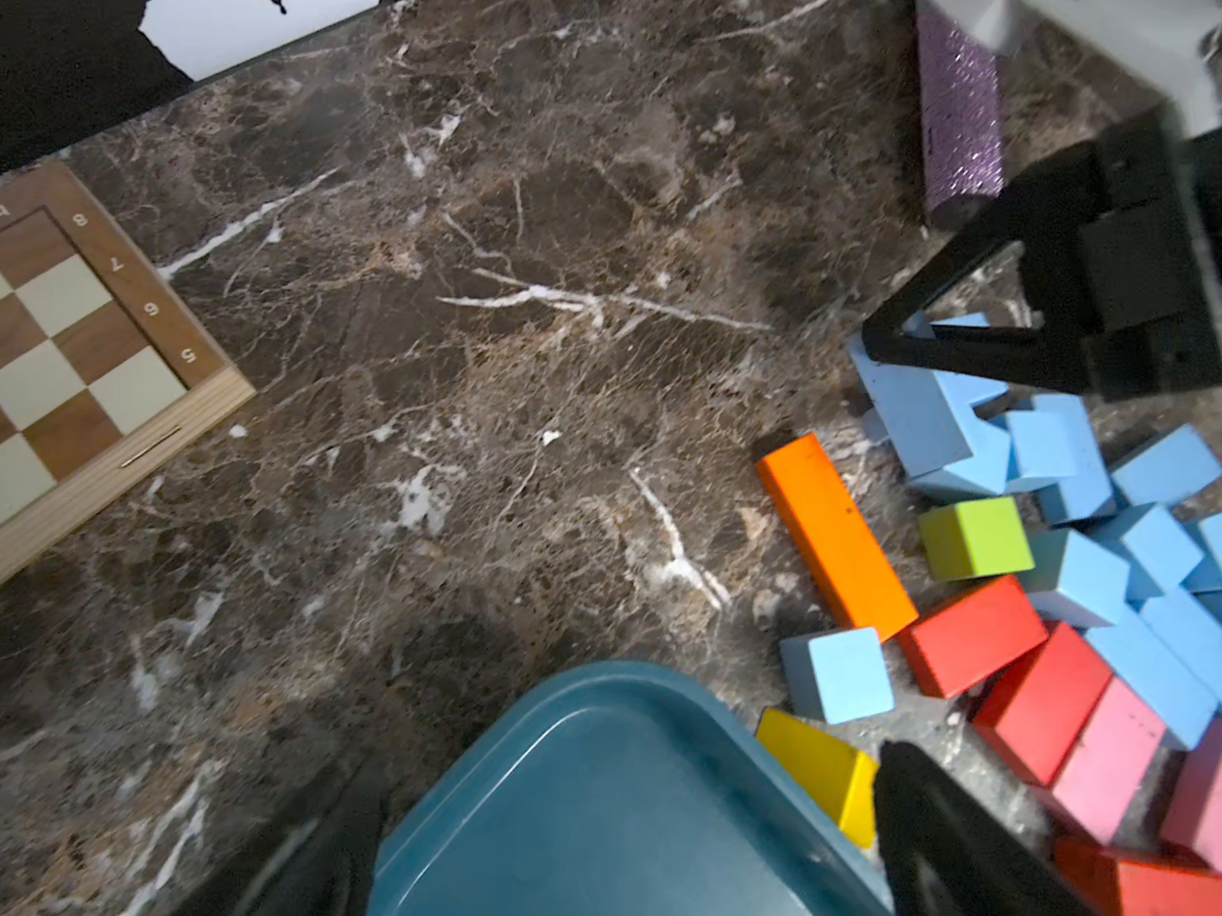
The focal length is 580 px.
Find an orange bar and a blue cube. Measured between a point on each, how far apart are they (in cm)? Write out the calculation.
Orange bar: pixel (862, 590), depth ~ 25.5 cm
Blue cube: pixel (833, 661), depth ~ 22.8 cm
Gap in the image plane ~ 3.0 cm
Depth gap = 25.5 - 22.8 = 2.7 cm
Straight-line distance = sqrt(gap in the image plane**2 + depth gap**2) = sqrt(3.0**2 + 2.7**2) = 4.0 cm
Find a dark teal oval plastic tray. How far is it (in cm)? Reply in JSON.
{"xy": [614, 841], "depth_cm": 22.4}
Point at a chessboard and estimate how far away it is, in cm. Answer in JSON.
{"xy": [15, 370], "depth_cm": 22.1}
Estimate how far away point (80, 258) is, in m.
0.237
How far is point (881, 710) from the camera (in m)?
0.225
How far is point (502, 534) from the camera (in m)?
0.256
